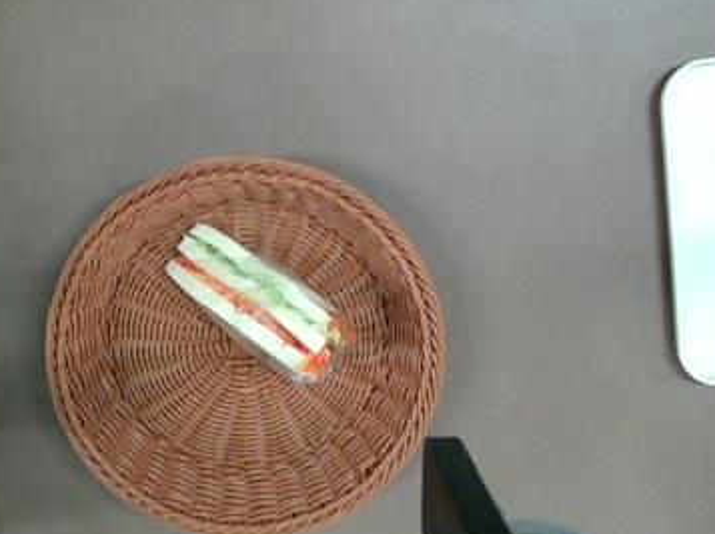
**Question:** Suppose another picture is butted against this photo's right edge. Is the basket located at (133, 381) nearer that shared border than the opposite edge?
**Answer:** no

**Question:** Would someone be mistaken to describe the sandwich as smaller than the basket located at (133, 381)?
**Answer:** no

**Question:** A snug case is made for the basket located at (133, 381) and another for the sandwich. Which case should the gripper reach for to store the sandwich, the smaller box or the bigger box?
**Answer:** the smaller box

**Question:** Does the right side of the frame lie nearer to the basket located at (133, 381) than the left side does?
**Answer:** no

